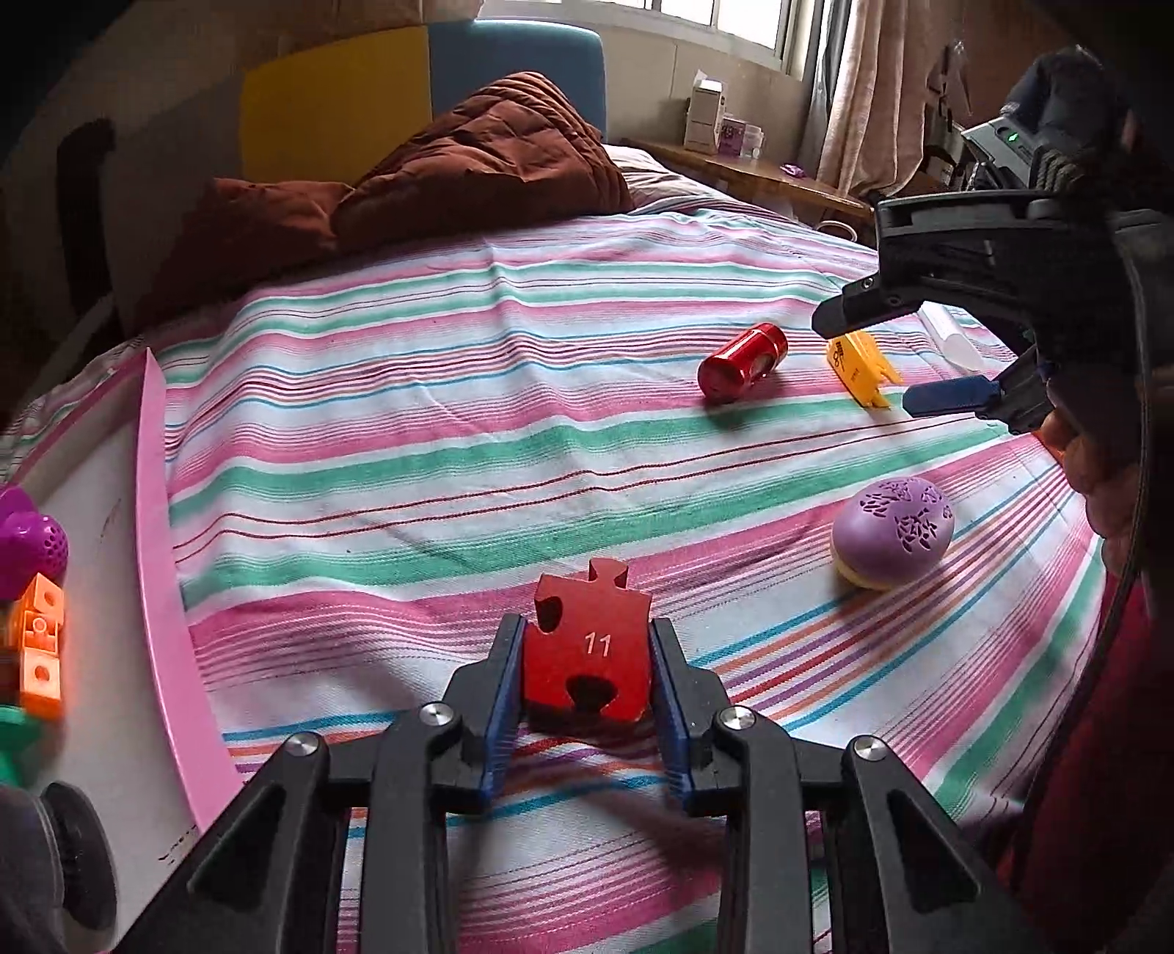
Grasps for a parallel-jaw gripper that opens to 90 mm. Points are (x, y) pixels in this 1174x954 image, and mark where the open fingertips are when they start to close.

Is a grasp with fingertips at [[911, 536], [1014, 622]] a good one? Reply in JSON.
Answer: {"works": false, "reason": "finger_hits_object"}

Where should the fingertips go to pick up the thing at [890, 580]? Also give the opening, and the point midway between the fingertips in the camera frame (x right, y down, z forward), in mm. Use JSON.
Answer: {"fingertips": [[841, 485], [932, 607]], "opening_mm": 64, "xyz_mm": [119, 12, 148]}

